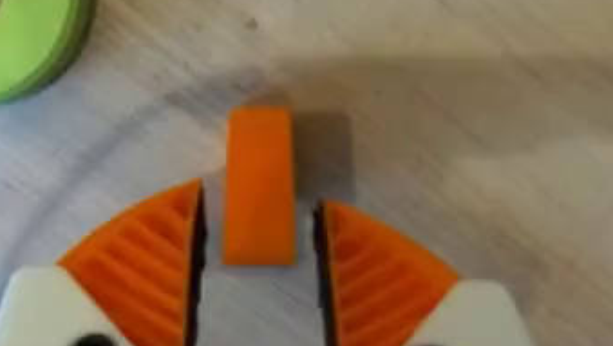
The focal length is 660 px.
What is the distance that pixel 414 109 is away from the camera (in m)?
0.258

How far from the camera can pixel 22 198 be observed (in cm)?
25.3

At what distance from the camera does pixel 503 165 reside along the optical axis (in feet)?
0.863

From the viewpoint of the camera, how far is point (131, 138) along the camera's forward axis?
0.253 meters

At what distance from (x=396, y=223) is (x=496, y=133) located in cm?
5.1

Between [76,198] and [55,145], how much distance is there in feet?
0.073

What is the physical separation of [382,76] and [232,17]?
0.061 meters

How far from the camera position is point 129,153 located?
253 mm

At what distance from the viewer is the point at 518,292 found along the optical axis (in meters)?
0.269

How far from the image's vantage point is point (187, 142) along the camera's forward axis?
25.4 centimetres

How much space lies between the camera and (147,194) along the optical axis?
0.256 m

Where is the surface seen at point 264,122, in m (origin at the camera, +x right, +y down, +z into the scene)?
(-0.013, -0.016, 0.208)

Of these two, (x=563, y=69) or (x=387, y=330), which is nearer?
(x=387, y=330)

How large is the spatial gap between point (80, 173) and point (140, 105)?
0.117ft

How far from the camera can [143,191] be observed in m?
0.255

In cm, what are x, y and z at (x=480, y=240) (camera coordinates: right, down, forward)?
(6.7, 2.6, 26.6)

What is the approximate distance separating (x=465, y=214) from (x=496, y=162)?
23 mm

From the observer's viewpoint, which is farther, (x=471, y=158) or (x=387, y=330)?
(x=471, y=158)

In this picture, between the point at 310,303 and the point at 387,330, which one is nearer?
the point at 387,330

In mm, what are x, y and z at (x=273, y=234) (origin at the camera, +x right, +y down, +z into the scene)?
(-10, 18, 197)

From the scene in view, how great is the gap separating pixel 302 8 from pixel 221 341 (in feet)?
0.443
